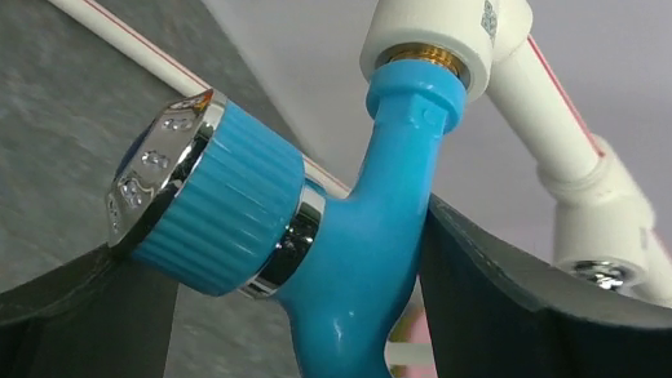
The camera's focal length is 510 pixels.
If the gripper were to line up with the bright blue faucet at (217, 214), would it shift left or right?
left

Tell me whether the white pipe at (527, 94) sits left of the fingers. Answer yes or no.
no

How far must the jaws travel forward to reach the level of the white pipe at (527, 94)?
~5.9cm

